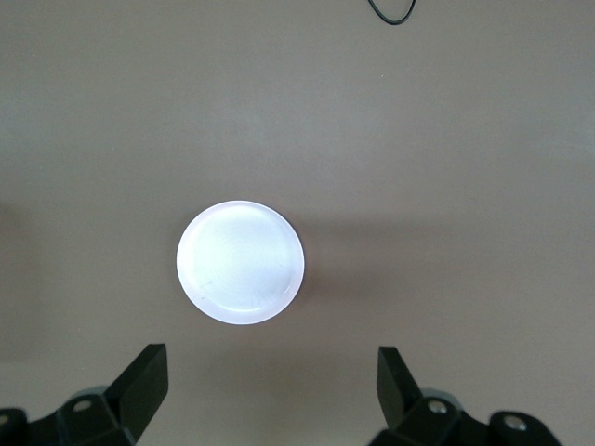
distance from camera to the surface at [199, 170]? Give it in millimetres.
roughly 518 millimetres
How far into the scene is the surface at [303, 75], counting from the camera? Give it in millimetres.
roughly 499 millimetres
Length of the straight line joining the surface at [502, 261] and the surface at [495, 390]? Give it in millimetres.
roughly 211 millimetres
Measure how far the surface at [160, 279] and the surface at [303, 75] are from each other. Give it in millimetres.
roughly 364 millimetres
